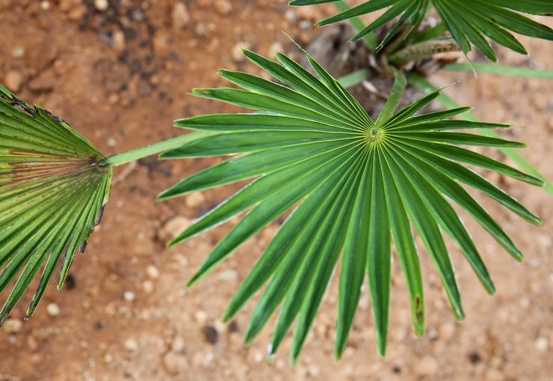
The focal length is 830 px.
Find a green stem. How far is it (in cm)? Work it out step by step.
Pixel: (155, 149)
Endpoints: (101, 164), (214, 132)
Span in pixels = √((214 − 101)² + (164 − 132)²) = 117 px
Actual span ≈ 16.0 cm
Distance from the camera = focal length × actual span ÷ span in pixels = 830 × 16.0 ÷ 117 = 113.5 cm
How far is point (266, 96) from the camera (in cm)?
107.9
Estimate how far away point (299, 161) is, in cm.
107.5
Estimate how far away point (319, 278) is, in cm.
104.1
